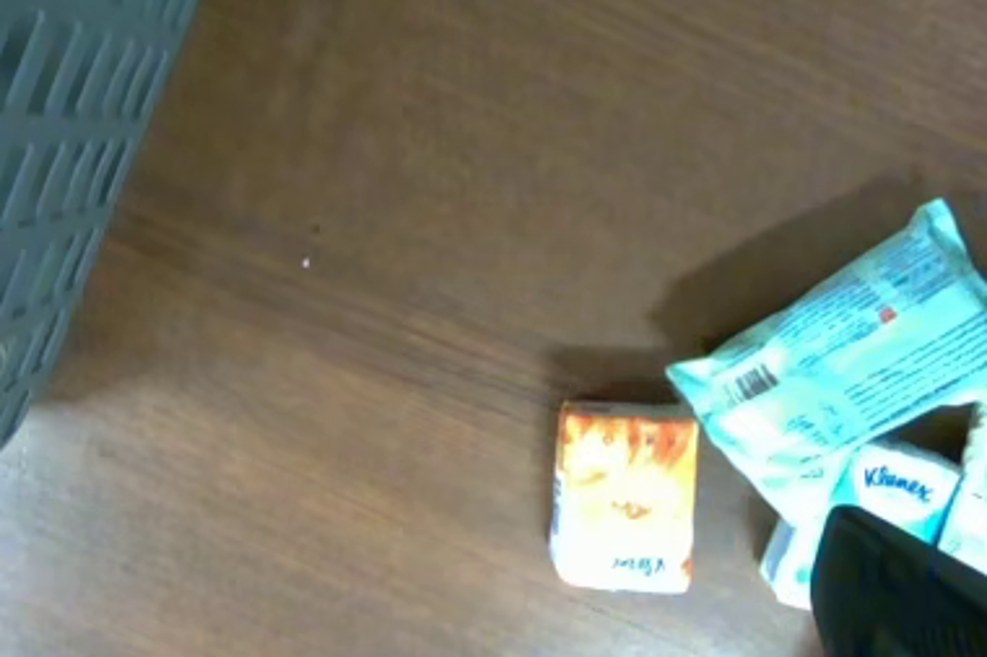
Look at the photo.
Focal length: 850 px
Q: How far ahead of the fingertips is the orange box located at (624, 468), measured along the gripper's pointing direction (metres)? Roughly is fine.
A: 0.20 metres.
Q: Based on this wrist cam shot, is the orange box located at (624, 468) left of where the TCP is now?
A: No.
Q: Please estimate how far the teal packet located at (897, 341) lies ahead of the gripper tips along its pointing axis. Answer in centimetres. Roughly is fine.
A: 20 centimetres.
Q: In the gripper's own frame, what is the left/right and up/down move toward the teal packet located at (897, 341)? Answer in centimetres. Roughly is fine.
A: Right: 19 centimetres and down: 9 centimetres.
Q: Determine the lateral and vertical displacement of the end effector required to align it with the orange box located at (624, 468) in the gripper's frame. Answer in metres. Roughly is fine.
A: Right: 0.09 metres and down: 0.16 metres.
